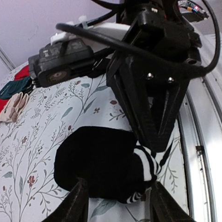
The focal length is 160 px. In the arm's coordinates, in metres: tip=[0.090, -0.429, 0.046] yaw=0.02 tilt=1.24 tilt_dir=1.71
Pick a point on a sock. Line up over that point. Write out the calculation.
Sock: at (101, 166)
Spot straight below the gripper: (128, 195)
Error right in the picture ≈ -0.030 m
Error up in the picture ≈ 0.035 m
Picture right, in the arm's axes = (cos(yaw), sin(yaw)) = (cos(0.02), sin(0.02)) = (1.000, 0.020)
Picture up, in the arm's axes = (-sin(yaw), cos(yaw)) = (-0.020, 1.000)
Move = error right · picture right + error up · picture up = -0.030 · (1.000, 0.020) + 0.035 · (-0.020, 1.000) = (-0.031, 0.034) m
New position = tip + move = (0.090, -0.429) + (-0.031, 0.034) = (0.059, -0.395) m
Distance to move = √((-0.031)² + 0.034²) = 0.046 m
Lined up to begin with (within 0.02 m)? 0.046 ≥ 0.02, so no
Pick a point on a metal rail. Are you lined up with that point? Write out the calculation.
Metal rail: at (221, 138)
Spot straight below the gripper: (128, 195)
Error right in the picture ≈ 0.090 m
Error up in the picture ≈ 0.039 m
Picture right, in the arm's axes = (cos(yaw), sin(yaw)) = (cos(0.02), sin(0.02)) = (1.000, 0.020)
Picture up, in the arm's axes = (-sin(yaw), cos(yaw)) = (-0.020, 1.000)
Move = error right · picture right + error up · picture up = 0.090 · (1.000, 0.020) + 0.039 · (-0.020, 1.000) = (0.089, 0.041) m
New position = tip + move = (0.090, -0.429) + (0.089, 0.041) = (0.179, -0.388) m
Distance to move = √(0.089² + 0.041²) = 0.098 m
Lined up (within 0.02 m)? 0.098 ≥ 0.02, so no
